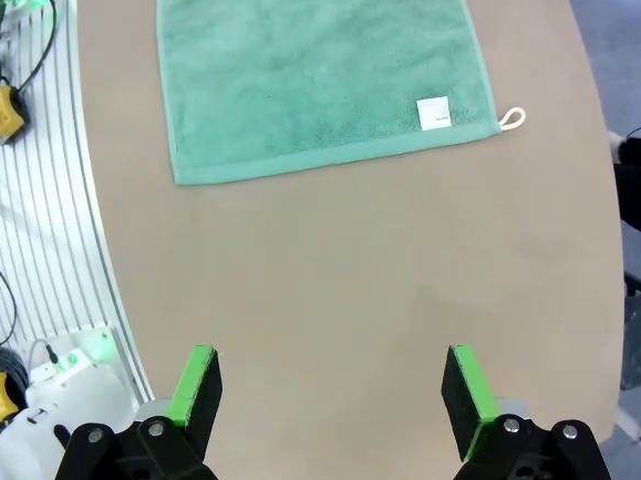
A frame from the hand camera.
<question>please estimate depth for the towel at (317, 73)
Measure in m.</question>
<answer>0.385 metres</answer>
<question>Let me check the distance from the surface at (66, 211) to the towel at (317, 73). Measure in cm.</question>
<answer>45.4 centimetres</answer>
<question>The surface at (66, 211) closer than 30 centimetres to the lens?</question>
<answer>No</answer>
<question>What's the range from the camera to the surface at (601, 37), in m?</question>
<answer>1.176 metres</answer>
